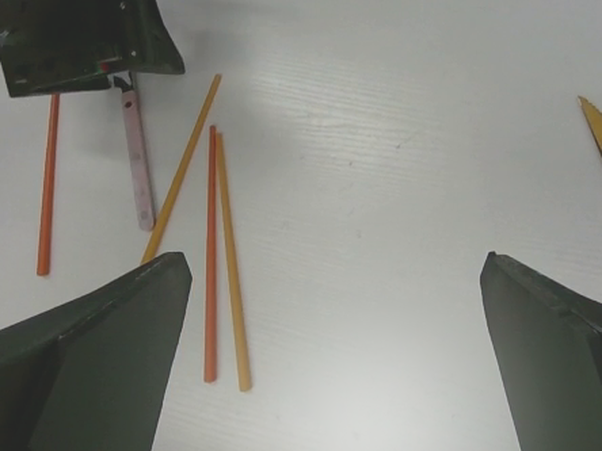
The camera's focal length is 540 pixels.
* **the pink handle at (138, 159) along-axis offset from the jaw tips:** 21 cm.
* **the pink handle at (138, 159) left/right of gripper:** Left.
